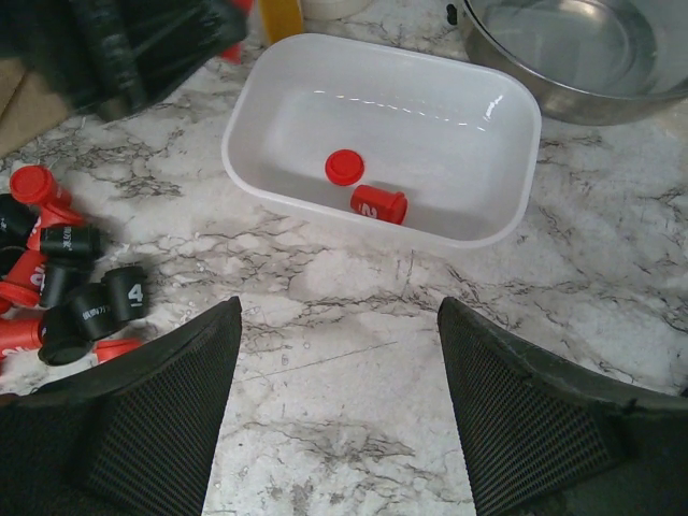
For pixel (55,42) and pixel (24,305), whose distance to the camera is larger? pixel (24,305)
Is pixel (347,23) located more distant from the camera compared to pixel (560,226)? Reply YES or NO. YES
depth from camera for pixel (425,196) 38.7 centimetres
Report the depth value at pixel (33,275). 35.8 centimetres
